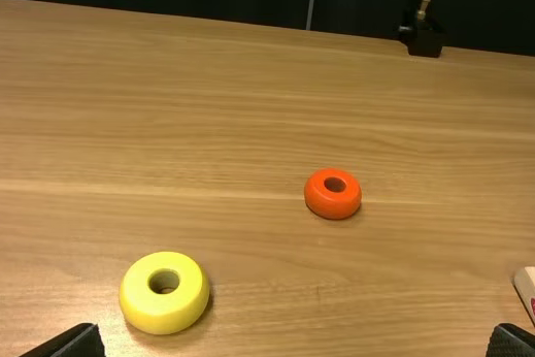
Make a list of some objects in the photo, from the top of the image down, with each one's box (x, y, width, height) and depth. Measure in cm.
- orange ring: [304, 168, 58, 52]; 29.5 cm
- yellow ring: [120, 252, 89, 82]; 20.7 cm

